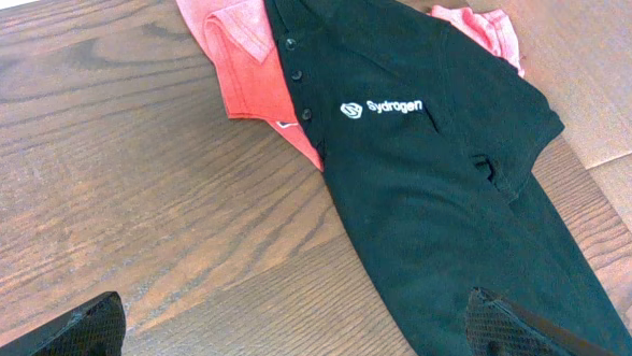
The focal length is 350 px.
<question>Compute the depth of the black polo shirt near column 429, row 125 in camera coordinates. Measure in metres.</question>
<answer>The black polo shirt near column 429, row 125 has a depth from the camera of 0.356 m.</answer>
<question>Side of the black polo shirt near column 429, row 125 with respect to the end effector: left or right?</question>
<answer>Measured against the claw, the black polo shirt near column 429, row 125 lies right.</answer>
